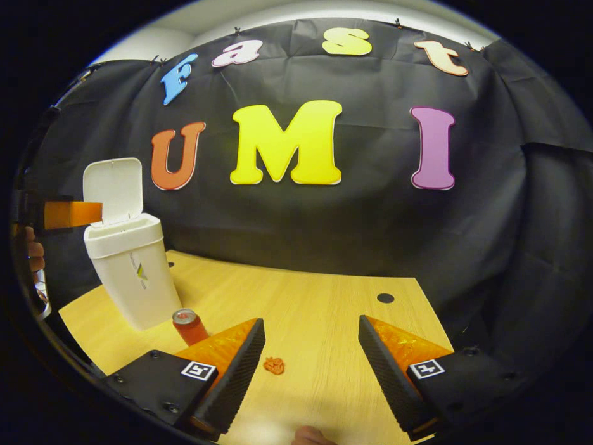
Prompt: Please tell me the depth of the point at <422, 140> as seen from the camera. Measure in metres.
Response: 0.47m

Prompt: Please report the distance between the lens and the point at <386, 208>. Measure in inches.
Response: 21in

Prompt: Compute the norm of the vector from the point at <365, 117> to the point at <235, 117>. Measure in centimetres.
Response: 43cm

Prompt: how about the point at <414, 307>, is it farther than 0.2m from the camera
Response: yes

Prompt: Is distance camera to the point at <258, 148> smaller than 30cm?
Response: no

